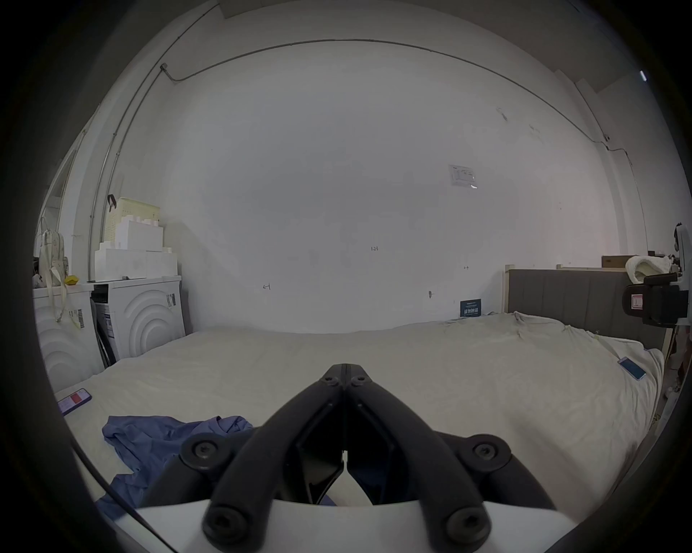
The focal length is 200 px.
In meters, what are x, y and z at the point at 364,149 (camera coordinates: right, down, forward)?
(0.114, -0.811, 1.134)

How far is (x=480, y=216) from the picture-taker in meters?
1.17

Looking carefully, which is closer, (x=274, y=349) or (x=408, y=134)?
(x=274, y=349)

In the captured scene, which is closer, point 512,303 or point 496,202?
point 512,303

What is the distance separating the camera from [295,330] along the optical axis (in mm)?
1163

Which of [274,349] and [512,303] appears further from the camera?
[512,303]

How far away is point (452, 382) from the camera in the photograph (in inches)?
19.34

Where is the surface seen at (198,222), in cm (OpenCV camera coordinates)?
(-101.7, -37.3, 112.8)

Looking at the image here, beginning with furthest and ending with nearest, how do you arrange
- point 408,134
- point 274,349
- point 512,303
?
point 408,134 → point 512,303 → point 274,349

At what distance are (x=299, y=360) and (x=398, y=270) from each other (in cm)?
74.5

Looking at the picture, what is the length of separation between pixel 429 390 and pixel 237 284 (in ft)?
3.79

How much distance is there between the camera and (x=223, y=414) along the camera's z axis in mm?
361

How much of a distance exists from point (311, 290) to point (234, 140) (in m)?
1.21

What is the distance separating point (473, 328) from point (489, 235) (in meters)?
0.71

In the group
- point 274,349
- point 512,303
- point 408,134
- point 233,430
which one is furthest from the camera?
point 408,134

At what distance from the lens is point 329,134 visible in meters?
1.12

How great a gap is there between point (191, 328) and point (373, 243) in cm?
137.6

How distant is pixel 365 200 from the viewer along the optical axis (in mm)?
1148

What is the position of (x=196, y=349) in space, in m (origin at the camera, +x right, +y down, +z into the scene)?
(-0.676, 0.325, 0.723)

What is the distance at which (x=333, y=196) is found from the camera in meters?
1.14

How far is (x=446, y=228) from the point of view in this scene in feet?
3.84

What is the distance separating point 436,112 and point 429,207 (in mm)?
847

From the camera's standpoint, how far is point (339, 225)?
1.15 metres
